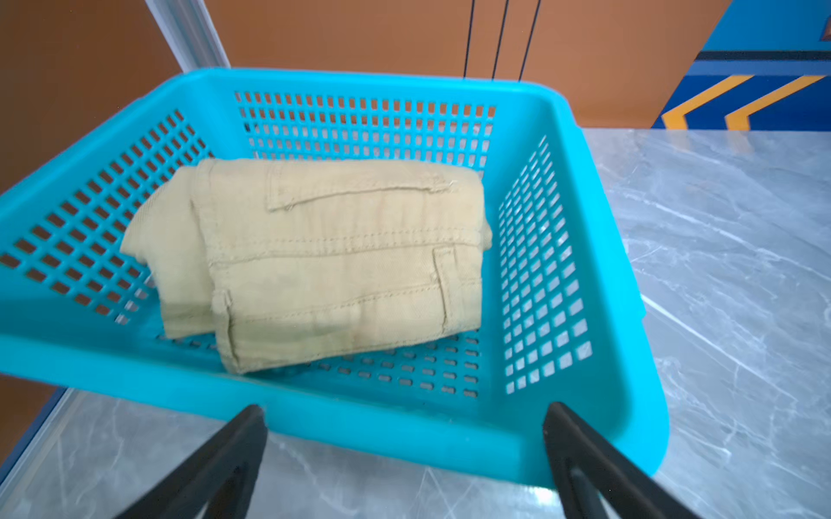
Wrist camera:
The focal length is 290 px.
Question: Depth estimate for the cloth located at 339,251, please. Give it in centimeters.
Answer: 19.4 centimeters.

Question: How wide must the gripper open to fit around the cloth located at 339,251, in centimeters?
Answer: 13.3 centimeters.

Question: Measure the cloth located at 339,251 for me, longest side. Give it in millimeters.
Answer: 226 millimeters.

